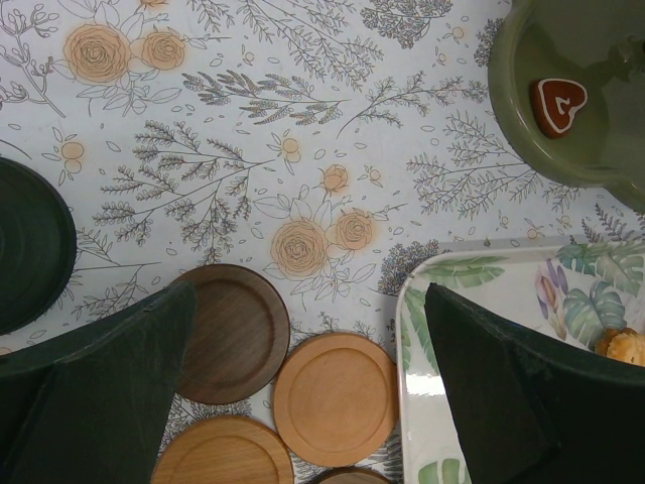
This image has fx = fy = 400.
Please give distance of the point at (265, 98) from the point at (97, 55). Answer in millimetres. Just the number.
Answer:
110
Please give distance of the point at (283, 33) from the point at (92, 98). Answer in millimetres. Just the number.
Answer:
135
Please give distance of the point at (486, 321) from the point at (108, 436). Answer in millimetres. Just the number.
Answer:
97
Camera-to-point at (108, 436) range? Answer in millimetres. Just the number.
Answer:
89
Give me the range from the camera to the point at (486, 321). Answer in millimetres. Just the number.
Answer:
104
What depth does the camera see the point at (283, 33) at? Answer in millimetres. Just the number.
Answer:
277
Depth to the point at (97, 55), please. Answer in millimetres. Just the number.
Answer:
252
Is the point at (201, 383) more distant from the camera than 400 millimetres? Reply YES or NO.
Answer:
NO
